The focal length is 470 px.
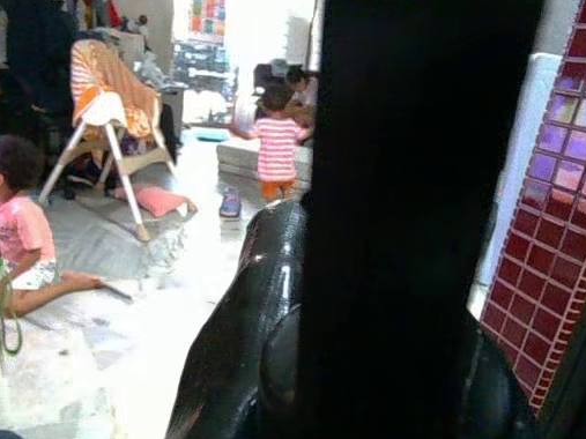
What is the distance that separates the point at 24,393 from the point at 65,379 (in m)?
0.104

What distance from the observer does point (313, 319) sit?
0.203 ft

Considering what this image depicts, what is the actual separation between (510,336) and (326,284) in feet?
3.100

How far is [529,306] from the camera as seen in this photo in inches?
33.29

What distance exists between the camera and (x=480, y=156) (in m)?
0.057

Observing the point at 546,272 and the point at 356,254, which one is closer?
the point at 356,254

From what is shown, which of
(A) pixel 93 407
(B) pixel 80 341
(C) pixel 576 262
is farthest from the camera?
(B) pixel 80 341

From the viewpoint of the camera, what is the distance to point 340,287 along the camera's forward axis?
0.060 m

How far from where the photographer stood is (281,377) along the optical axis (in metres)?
0.066

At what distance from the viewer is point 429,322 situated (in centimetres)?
6.0

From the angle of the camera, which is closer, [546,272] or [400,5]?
[400,5]

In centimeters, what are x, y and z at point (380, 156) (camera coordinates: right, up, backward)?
(1.1, 0.8, -5.7)

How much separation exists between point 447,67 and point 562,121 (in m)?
0.853

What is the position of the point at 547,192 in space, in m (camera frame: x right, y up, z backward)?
(0.439, 0.047, -0.810)

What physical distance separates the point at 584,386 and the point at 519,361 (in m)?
0.118

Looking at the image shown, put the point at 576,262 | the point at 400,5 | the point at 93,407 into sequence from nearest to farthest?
the point at 400,5
the point at 576,262
the point at 93,407

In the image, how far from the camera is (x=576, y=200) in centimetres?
75.9

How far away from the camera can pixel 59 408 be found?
1.250m

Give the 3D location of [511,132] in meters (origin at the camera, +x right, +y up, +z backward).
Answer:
(0.026, 0.011, -0.057)

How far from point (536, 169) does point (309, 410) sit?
882mm

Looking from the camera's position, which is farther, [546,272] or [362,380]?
[546,272]

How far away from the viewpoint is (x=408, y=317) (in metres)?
0.060
